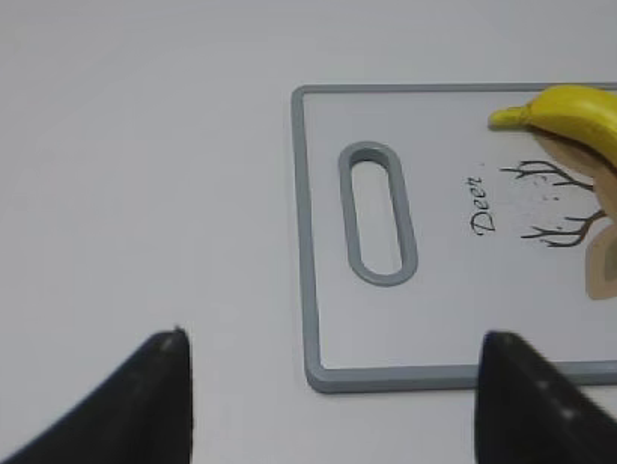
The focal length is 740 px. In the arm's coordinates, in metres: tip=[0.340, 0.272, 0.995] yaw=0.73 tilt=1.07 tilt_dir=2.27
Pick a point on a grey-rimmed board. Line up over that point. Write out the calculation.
Grey-rimmed board: at (401, 332)
Going straight down, the gripper lands: below the image
Offset right in the image ≈ 0.053 m
Offset up in the image ≈ 0.149 m
Image right, in the arm's axes = (cos(yaw), sin(yaw)) = (cos(0.73), sin(0.73)) = (0.745, 0.667)
Image up, in the arm's axes = (-sin(yaw), cos(yaw)) = (-0.667, 0.745)
Move = offset right * image right + offset up * image up = 0.053 * (0.745, 0.667) + 0.149 * (-0.667, 0.745) = (-0.060, 0.146) m
Target = tip + move = (0.340, 0.272) + (-0.060, 0.146) = (0.280, 0.418) m
Distance to move = sqrt((-0.060)^2 + 0.146^2) = 0.158 m
Lined up already (within 0.02 m)? 0.158 >= 0.02, so no
